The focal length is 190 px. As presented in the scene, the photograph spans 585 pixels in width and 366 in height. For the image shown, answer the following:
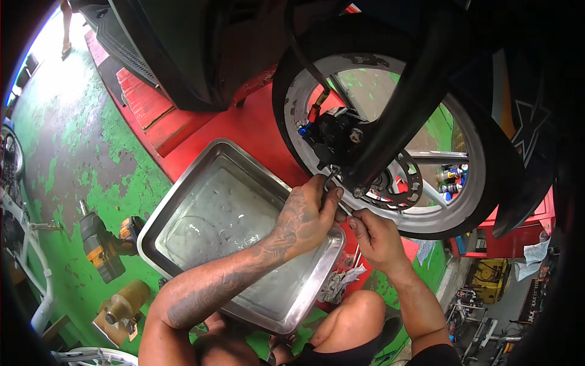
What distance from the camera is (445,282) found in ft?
3.33

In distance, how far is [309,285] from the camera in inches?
18.08

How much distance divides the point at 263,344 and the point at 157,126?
0.81 metres

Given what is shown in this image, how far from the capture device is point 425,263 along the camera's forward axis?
0.95m

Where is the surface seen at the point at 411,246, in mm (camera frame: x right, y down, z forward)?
(461, 217, 539)

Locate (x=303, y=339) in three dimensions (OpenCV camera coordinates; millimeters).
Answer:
(82, 636, 583)

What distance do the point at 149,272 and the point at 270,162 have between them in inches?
22.35

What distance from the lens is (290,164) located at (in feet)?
1.71

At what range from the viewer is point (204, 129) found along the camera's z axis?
0.45 meters

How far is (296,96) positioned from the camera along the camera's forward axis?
28.8 cm

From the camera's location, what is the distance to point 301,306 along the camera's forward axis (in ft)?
1.38

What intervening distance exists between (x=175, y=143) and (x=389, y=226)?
38.0 cm

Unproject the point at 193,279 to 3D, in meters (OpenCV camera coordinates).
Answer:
(-0.125, 0.128, 0.213)

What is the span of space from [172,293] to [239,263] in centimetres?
11.5

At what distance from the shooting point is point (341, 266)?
529 mm

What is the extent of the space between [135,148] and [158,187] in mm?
182

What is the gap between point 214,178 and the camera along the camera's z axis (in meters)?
0.43
